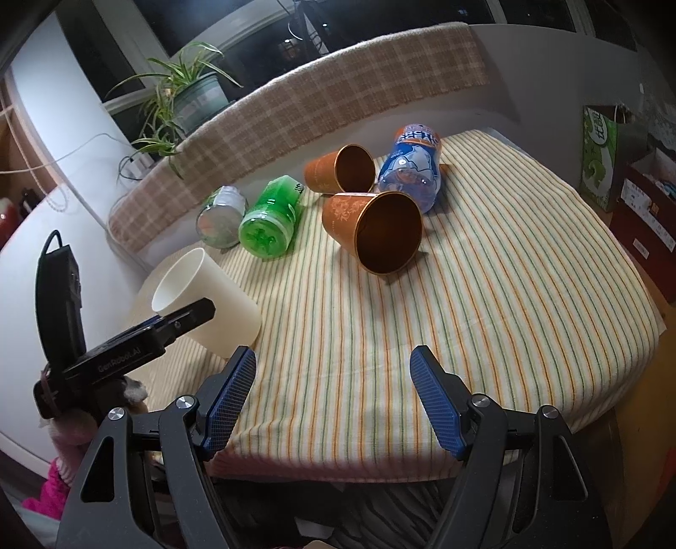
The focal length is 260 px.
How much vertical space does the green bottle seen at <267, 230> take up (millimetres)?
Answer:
I'd say 63 mm.
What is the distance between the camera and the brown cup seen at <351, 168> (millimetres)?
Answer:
About 337 mm.
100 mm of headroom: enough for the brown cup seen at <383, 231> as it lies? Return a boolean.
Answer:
True
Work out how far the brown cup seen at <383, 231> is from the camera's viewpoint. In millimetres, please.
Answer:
Estimated at 249 mm.
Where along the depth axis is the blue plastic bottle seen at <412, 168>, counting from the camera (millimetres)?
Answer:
It's roughly 225 mm from the lens.
